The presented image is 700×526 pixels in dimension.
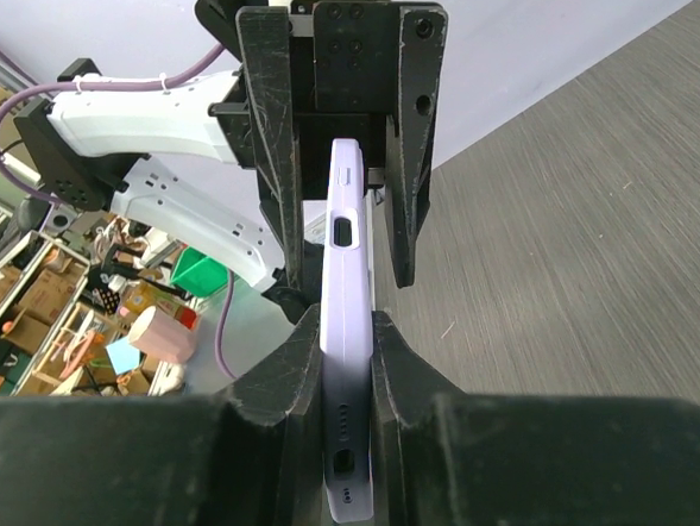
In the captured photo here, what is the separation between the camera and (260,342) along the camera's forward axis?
79.3cm

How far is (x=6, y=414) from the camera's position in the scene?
0.109 ft

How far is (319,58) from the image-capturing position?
217 millimetres

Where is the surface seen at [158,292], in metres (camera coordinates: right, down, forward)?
(-0.398, 0.061, 0.972)

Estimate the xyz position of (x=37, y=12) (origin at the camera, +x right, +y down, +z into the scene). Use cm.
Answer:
(-45.0, -36.0, 67.0)

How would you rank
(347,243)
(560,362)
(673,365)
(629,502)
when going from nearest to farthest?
(629,502) → (347,243) → (673,365) → (560,362)

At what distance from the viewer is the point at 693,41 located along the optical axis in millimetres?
537

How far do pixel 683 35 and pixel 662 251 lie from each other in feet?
1.067

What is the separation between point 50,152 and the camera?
1.396ft

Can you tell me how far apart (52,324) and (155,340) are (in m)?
3.394

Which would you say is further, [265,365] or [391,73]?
[391,73]

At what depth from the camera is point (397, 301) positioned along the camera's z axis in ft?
2.030

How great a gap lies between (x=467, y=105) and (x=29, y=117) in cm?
59.4

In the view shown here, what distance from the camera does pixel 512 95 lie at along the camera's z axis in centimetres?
73.2

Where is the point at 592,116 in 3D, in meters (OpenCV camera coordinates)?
(0.305, -0.185, 0.576)

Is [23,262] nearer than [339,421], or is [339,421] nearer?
[339,421]

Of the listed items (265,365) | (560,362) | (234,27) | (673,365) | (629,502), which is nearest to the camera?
(629,502)

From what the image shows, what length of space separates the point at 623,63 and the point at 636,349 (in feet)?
1.351

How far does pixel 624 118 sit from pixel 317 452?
1.938ft

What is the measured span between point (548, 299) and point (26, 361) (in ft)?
12.855

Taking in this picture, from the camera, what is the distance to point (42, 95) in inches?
16.70

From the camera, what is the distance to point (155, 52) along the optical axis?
70.5cm

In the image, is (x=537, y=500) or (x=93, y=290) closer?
(x=537, y=500)
